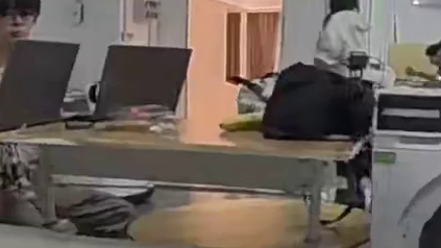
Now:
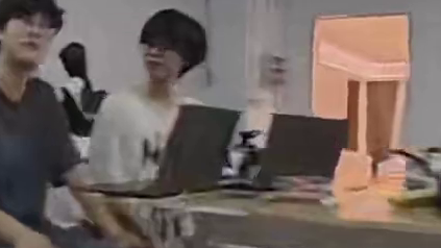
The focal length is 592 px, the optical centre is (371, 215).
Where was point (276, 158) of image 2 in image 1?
[118, 89]
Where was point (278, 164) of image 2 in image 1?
[121, 94]
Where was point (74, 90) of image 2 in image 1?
out of view
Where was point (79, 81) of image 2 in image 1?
out of view
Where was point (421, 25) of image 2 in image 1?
out of view
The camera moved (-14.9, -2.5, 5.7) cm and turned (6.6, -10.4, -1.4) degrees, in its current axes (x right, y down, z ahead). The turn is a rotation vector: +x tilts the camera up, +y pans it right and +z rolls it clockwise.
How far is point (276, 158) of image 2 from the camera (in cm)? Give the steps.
Same point in image 1: (118, 89)
Lens distortion: too large to triangulate
Estimated depth ≈ 156.7 cm
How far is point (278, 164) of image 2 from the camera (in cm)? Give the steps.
Same point in image 1: (121, 94)
Lens distortion: too large to triangulate
Estimated depth ≈ 157.6 cm
